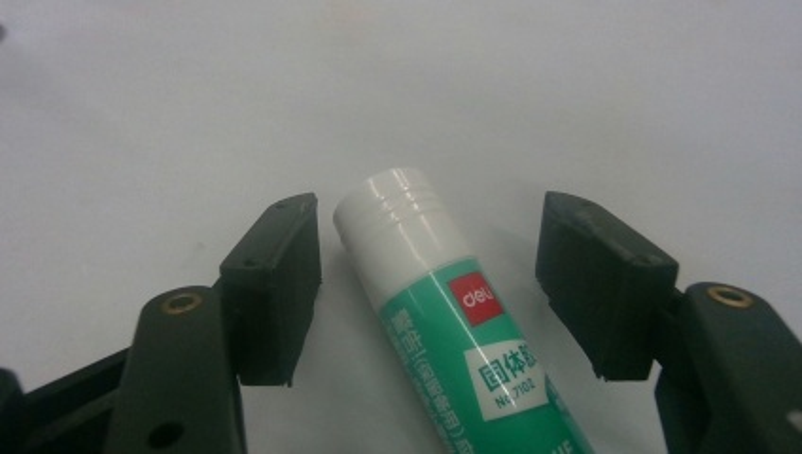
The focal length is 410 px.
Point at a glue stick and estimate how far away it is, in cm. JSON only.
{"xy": [496, 411], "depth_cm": 7.2}
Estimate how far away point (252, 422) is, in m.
0.093
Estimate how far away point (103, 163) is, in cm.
12.0
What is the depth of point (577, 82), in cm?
13.9
